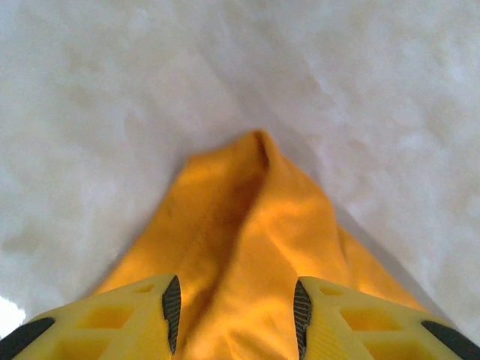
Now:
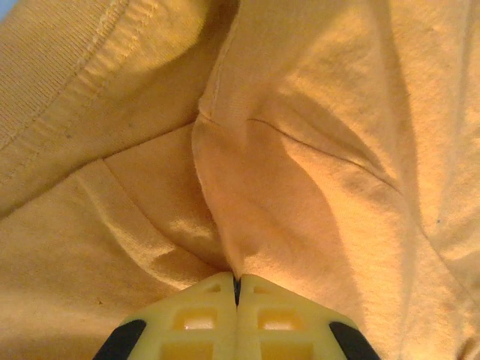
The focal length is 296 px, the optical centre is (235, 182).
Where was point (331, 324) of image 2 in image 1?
on the gripper
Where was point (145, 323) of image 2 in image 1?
on the gripper
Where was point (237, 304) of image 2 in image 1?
on the gripper
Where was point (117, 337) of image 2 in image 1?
on the gripper
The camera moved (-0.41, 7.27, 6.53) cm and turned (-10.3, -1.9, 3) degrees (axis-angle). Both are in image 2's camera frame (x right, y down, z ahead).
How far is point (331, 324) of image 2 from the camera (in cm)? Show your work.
Match in image 1: it moves with the camera, so can't triangulate
Depth by eye ≈ 6.3 cm
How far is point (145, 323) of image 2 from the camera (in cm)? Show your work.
Match in image 1: it moves with the camera, so can't triangulate
Depth by eye ≈ 6.3 cm
